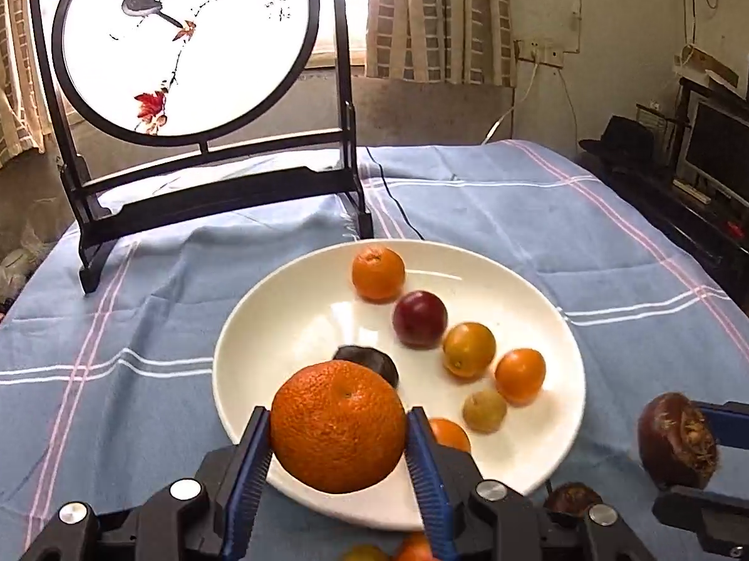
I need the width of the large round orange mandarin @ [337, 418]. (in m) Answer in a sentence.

The breadth of the large round orange mandarin @ [337, 418] is about 0.040 m.

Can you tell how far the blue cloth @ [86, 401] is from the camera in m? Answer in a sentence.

The range from the camera to the blue cloth @ [86, 401] is 0.264 m.

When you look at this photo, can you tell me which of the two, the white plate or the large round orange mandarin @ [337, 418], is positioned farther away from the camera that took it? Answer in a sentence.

Out of the white plate and the large round orange mandarin @ [337, 418], the one further from the camera is the white plate.

